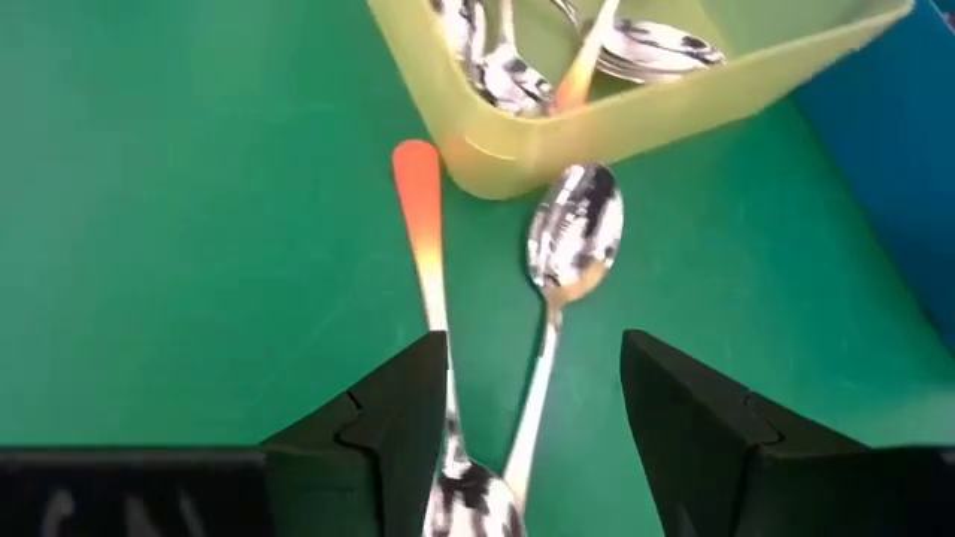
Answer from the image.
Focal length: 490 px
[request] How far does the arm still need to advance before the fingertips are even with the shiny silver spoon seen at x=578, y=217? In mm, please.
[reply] ~78 mm
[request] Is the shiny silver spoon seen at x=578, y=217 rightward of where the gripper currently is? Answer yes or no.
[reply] yes
